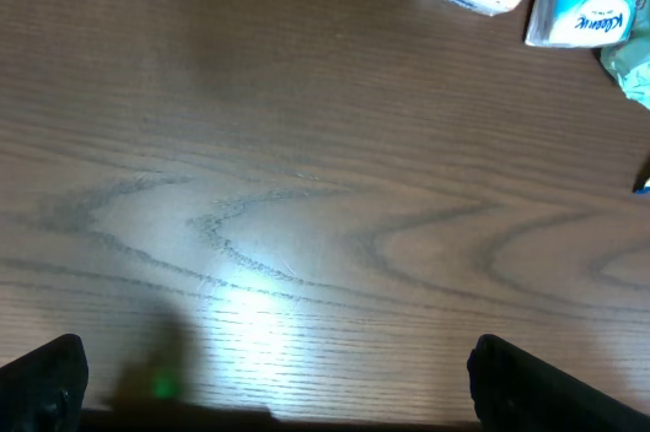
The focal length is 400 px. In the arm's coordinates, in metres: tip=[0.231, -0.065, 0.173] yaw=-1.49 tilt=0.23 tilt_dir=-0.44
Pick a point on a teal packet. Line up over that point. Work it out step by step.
Teal packet: pixel (633, 59)
Going straight down, the gripper lands at: (241, 198)
Offset right in the picture ≈ 0.229 m
Offset up in the picture ≈ 0.091 m
Picture right, in the arm's axes = (cos(yaw), sin(yaw)) = (cos(-1.49), sin(-1.49)) = (0.081, -0.997)
Picture up, in the arm's axes = (-sin(yaw), cos(yaw)) = (0.997, 0.081)
Move = offset right × picture right + offset up × picture up = 0.229 × (0.081, -0.997) + 0.091 × (0.997, 0.081) = (0.109, -0.221) m
New position = tip + move = (0.231, -0.065) + (0.109, -0.221) = (0.340, -0.286) m
Length of the move = √(0.109² + (-0.221)²) = 0.246 m
Already lined up (within 0.02 m)? 0.246 ≥ 0.02, so no
